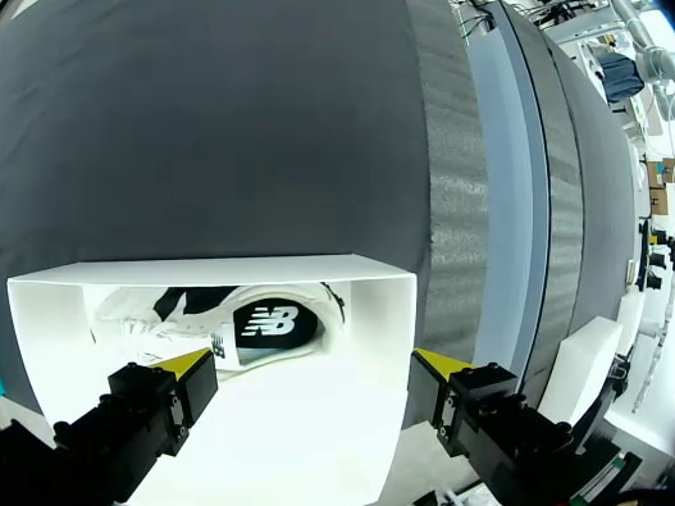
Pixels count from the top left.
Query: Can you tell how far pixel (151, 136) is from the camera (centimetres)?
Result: 24.9 centimetres
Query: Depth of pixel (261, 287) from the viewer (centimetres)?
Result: 22.3 centimetres
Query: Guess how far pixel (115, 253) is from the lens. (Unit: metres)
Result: 0.250 metres
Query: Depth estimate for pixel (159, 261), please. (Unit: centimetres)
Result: 25.6 centimetres
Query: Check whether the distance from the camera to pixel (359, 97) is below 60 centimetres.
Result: yep
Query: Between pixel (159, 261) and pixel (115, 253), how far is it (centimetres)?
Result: 7.3 centimetres
